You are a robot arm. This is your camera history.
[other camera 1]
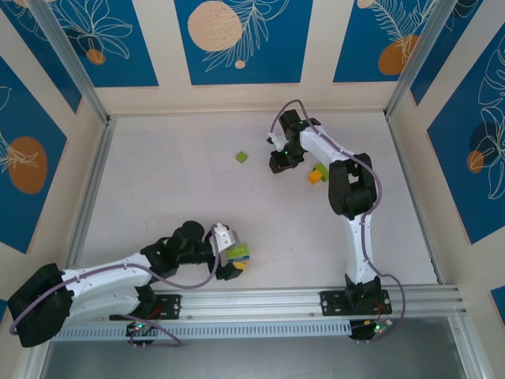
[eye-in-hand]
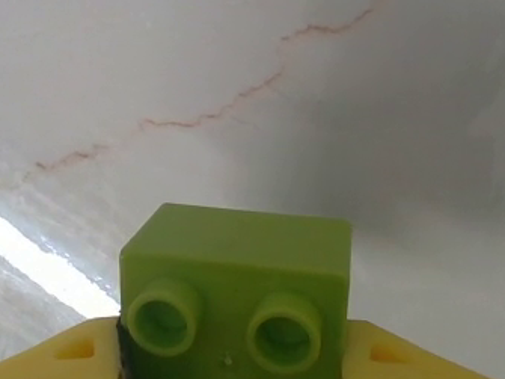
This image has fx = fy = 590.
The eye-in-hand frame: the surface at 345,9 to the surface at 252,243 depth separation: 0.024m
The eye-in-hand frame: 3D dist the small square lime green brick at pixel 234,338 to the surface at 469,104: 0.063m
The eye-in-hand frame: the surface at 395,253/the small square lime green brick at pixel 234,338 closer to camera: The small square lime green brick at pixel 234,338
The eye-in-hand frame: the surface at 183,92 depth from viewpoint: 0.121m
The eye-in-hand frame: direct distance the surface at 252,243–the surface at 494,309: 0.062m
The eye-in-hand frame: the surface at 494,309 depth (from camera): 0.122m
